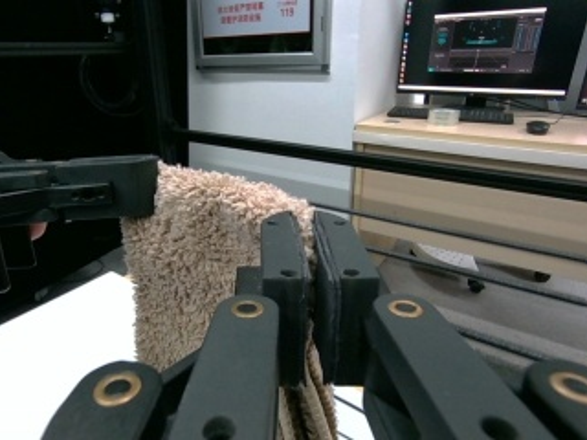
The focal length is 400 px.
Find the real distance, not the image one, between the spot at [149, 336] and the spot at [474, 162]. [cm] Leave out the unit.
127.0
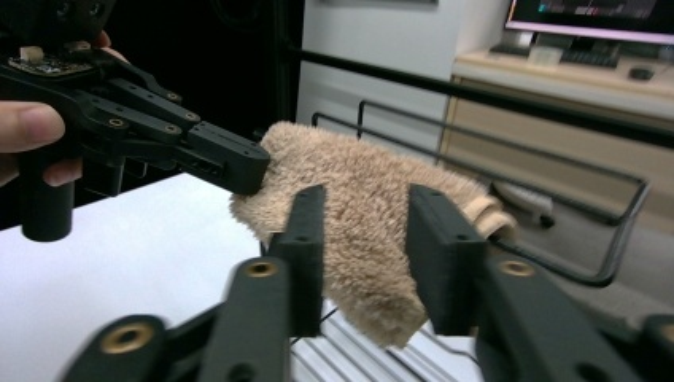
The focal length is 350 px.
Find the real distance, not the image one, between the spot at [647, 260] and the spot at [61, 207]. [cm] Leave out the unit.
197.4
